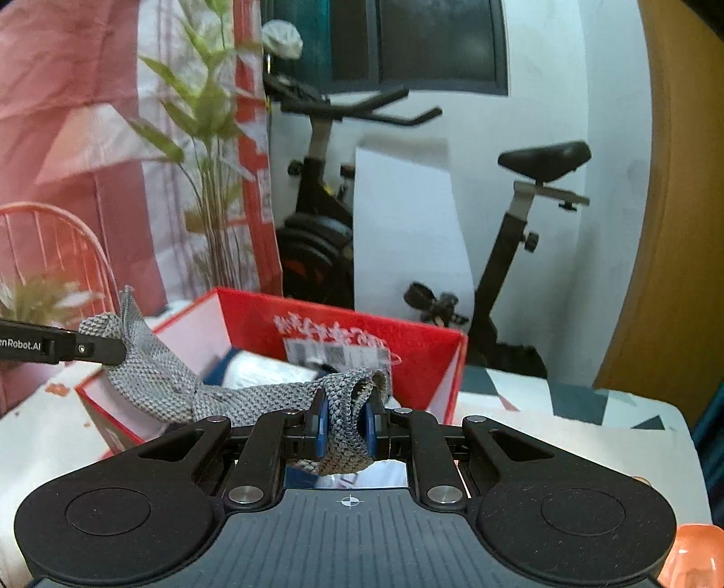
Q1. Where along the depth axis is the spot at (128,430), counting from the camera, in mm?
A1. 184 millimetres.

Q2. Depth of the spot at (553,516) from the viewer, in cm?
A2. 4.4 centimetres.

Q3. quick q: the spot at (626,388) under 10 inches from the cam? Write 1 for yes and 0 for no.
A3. 0

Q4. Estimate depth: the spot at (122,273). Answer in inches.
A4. 21.7 inches.

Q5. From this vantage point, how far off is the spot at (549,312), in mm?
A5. 1073 millimetres.

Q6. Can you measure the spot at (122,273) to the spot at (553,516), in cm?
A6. 70.1 centimetres.

